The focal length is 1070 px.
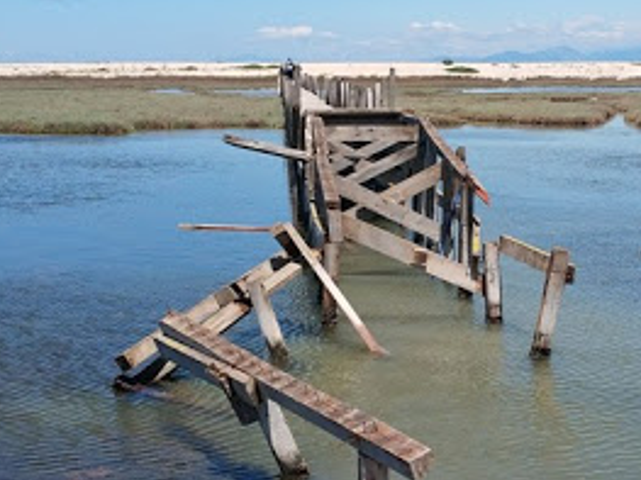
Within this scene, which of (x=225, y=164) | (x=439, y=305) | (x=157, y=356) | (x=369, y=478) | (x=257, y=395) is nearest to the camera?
(x=369, y=478)

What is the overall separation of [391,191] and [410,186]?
0.39m

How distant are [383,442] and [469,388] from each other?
5408 mm

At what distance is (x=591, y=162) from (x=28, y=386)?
1138 inches

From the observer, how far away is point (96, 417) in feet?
38.6

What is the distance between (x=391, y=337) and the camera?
15.2m

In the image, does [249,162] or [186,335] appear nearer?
[186,335]

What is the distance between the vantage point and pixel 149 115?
184 ft

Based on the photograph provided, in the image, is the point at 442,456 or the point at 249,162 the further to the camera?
the point at 249,162

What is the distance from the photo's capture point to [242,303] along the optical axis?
40.3 feet

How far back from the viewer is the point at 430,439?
10.7 metres

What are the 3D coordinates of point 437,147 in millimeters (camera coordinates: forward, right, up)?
(18092, 2001, 1577)

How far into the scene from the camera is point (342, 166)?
20.0 m

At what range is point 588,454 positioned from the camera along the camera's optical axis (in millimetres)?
10215

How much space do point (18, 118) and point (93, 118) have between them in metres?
3.52

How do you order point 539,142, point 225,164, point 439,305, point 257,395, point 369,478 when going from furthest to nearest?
1. point 539,142
2. point 225,164
3. point 439,305
4. point 257,395
5. point 369,478

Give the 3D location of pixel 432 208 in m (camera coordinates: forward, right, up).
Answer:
(19.84, 2.10, 0.59)

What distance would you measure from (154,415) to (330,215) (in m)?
4.71

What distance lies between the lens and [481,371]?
43.6 feet

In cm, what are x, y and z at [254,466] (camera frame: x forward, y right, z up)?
(1023, -61, -215)

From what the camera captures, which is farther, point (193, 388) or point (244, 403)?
point (193, 388)

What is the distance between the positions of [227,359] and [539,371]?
16.8 ft

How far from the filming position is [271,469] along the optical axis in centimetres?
1016
